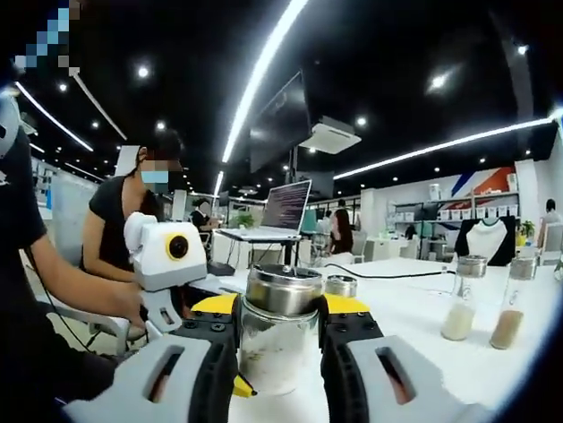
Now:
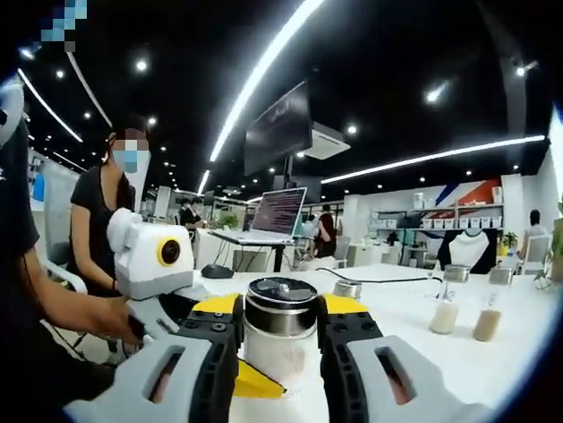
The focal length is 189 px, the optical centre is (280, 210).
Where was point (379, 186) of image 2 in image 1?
[395, 179]
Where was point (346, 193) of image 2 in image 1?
[362, 187]
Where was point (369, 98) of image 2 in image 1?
[376, 88]
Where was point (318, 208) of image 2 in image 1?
[334, 204]
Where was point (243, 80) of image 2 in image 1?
[247, 79]
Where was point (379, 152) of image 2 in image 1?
[392, 143]
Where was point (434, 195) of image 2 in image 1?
[450, 185]
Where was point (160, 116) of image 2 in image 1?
[168, 121]
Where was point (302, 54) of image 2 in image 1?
[303, 48]
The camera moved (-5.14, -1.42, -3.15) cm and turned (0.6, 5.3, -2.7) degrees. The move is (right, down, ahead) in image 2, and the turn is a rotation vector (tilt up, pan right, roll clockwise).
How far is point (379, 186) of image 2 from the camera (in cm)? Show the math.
In image 1: (395, 179)
Lens distortion: too large to triangulate
Depth by eye: about 521.8 cm
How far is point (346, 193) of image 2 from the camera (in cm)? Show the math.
In image 1: (362, 187)
Lens distortion: too large to triangulate
Depth by eye: about 600.1 cm
